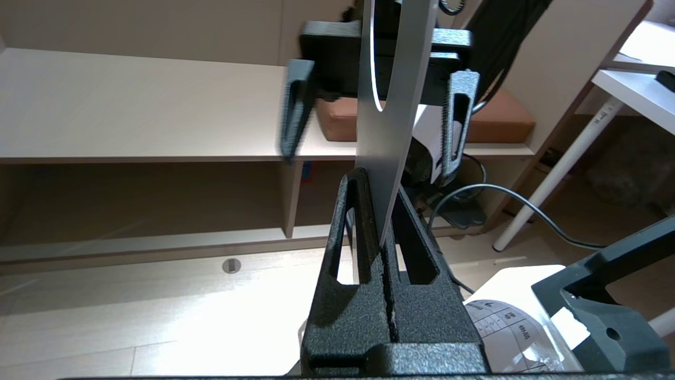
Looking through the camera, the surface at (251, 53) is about 1.141 m away.
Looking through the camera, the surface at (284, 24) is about 1.098 m away.
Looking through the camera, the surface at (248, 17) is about 1.057 m away.
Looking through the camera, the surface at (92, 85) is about 0.916 m away.
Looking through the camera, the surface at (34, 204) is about 1.013 m away.
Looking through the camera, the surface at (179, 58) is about 1.089 m away.
